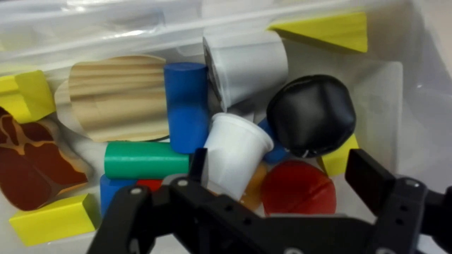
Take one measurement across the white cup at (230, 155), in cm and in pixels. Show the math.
Real size ~ 3.9 cm
Edge pixels: (206, 141), (255, 170)
Apparent size = sqrt((255 - 206)**2 + (170 - 141)**2) = 57 px
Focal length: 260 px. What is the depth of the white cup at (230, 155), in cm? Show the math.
Distance = focal length * real size / apparent size = 260 * 3.9 / 57 = 17.8 cm
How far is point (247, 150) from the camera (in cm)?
16.8
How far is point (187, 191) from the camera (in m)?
0.11
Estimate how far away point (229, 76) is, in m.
0.16
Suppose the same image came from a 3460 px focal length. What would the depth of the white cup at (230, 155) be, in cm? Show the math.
Distance = focal length * real size / apparent size = 3460 * 3.9 / 57 = 236.7 cm
